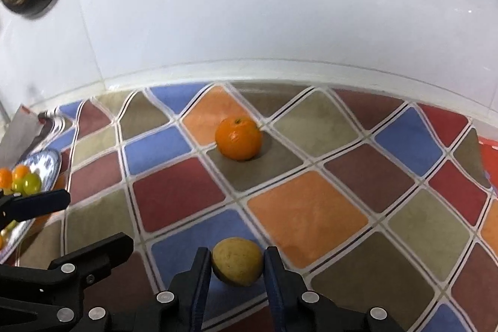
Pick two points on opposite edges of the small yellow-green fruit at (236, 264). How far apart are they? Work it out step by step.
Real size ≈ 2.4 cm
Edge pixels: (236, 285), (238, 237)
Size in pixels = √((238 − 236)² + (285 − 237)²) = 48 px
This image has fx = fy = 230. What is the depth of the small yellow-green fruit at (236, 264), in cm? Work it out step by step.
Depth = focal length × real size / size in pixels = 230 × 2.4 / 48 = 11.5 cm
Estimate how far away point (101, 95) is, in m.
0.287
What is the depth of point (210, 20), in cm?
20.9
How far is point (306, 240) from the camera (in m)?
0.147
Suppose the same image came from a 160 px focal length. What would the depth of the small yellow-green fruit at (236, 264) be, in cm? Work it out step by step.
Depth = focal length × real size / size in pixels = 160 × 2.4 / 48 = 8.0 cm
